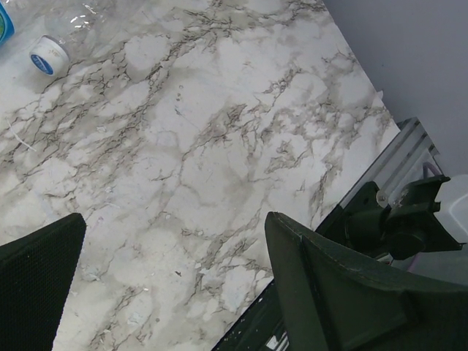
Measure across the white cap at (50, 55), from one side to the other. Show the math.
Actual size ≈ 3.2 cm
Opposite edges: (38, 68), (60, 46)
Apparent size = √((60 - 38)² + (68 - 46)²) = 31 px
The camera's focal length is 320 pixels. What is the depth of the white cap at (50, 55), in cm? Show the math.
Depth = focal length × actual size / apparent size = 320 × 3.2 / 31 = 33.0 cm
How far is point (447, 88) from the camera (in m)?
0.557
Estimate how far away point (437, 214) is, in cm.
35.3
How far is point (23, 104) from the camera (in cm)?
32.3
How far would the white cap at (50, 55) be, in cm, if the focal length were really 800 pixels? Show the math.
Depth = focal length × actual size / apparent size = 800 × 3.2 / 31 = 82.6 cm
